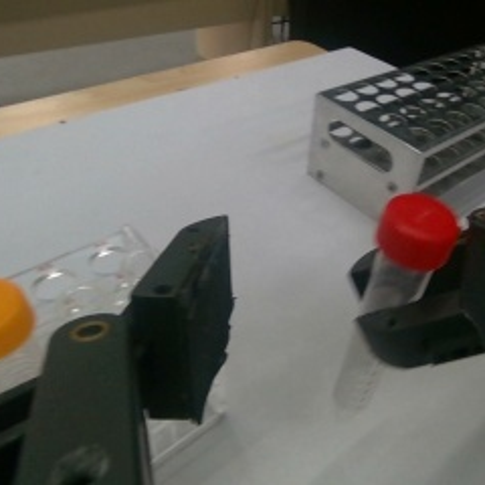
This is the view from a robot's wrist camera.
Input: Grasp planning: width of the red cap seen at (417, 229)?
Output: roughly 1.9 centimeters
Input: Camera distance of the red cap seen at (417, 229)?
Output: roughly 11.1 centimeters
